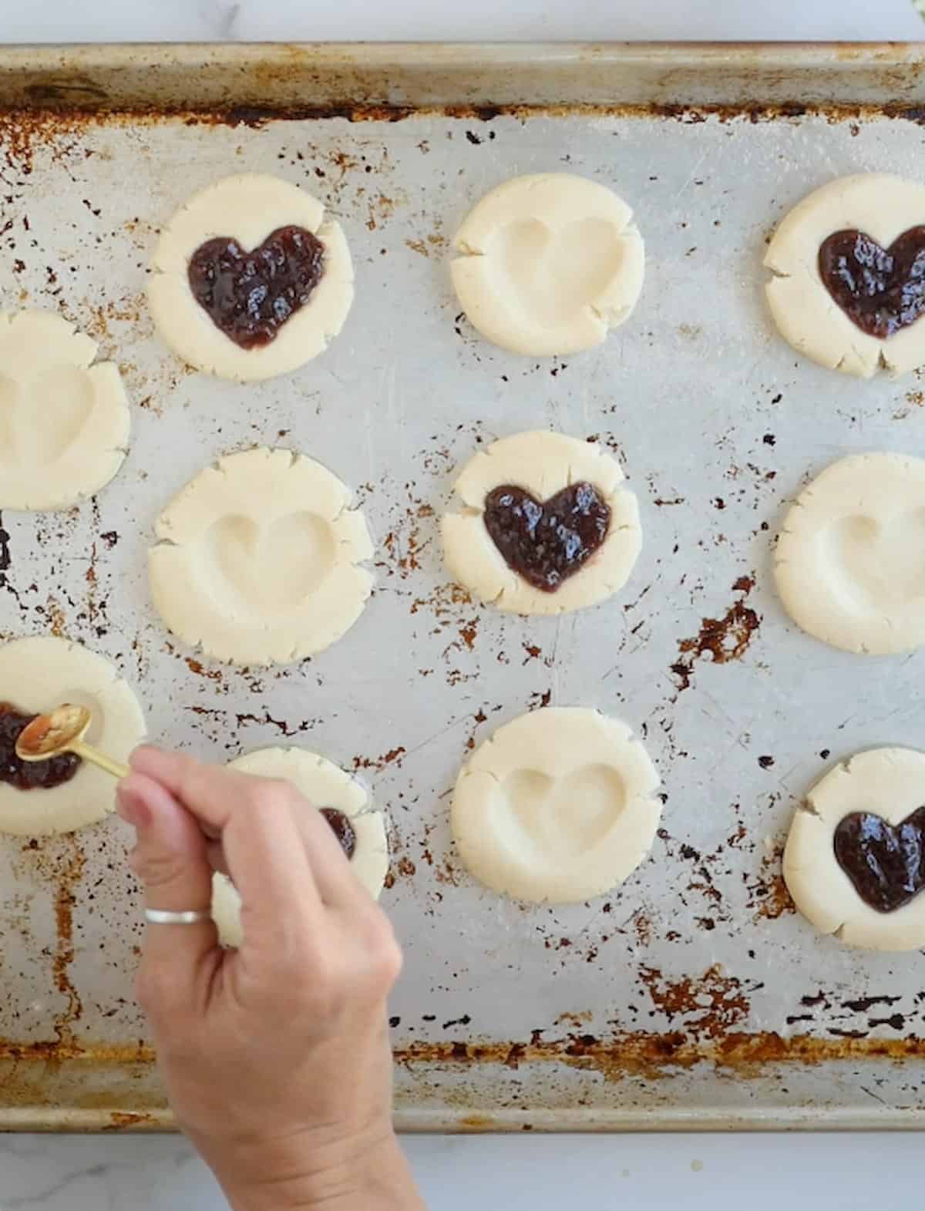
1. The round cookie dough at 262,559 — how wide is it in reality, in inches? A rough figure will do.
about 3 inches
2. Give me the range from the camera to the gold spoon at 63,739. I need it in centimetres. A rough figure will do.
about 50 centimetres
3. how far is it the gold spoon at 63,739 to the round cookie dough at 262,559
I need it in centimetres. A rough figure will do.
about 8 centimetres
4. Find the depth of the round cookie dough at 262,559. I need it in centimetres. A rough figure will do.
about 53 centimetres
